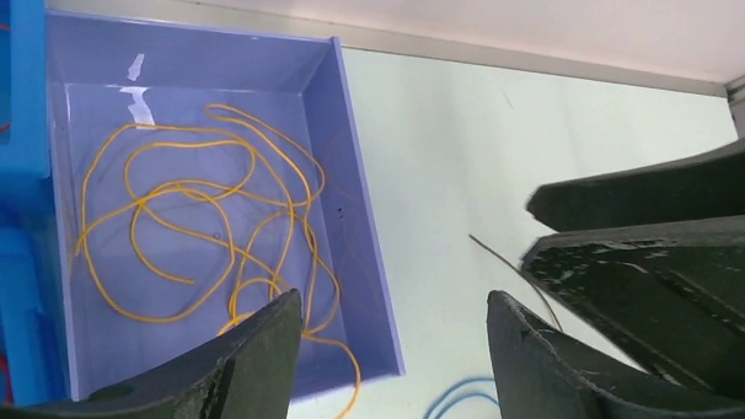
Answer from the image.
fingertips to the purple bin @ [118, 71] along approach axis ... 20cm.
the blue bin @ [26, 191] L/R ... Left.
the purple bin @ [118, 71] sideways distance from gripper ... Left 17cm.
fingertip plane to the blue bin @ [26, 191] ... 8cm.
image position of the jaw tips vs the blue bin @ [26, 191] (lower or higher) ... Lower.
